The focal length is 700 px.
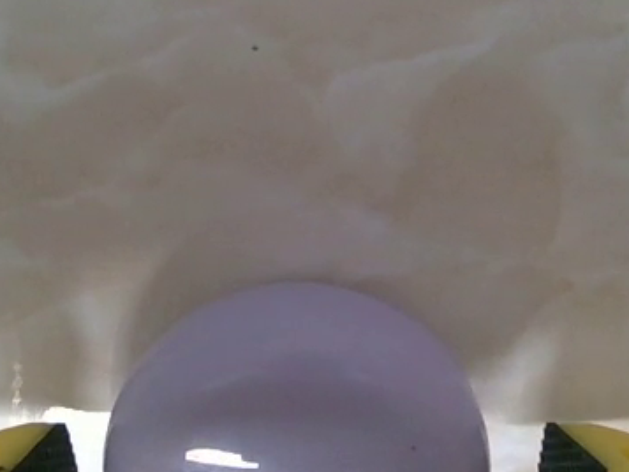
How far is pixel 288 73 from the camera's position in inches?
3.34

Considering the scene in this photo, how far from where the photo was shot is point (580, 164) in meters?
0.09

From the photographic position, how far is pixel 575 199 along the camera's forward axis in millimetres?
91

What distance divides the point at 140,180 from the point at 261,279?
0.02 meters

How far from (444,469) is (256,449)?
2.2 centimetres

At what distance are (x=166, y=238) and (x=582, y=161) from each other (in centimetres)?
5.5

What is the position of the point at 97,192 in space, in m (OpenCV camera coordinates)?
(-0.029, -0.006, 0.091)

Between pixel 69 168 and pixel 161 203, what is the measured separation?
0.042 ft

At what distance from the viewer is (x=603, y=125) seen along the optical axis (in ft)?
0.29

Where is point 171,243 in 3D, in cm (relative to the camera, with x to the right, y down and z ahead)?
(-1.9, 0.1, 9.3)

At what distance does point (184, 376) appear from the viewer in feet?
0.27

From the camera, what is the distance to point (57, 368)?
100mm

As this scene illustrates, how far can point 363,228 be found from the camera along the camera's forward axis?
0.09 metres

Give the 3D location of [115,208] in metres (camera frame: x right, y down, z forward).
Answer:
(-0.026, -0.004, 0.091)

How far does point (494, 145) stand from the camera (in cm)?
8.8

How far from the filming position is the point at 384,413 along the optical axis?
0.08 m

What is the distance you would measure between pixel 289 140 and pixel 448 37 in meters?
0.02

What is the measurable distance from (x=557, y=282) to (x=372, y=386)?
0.105ft
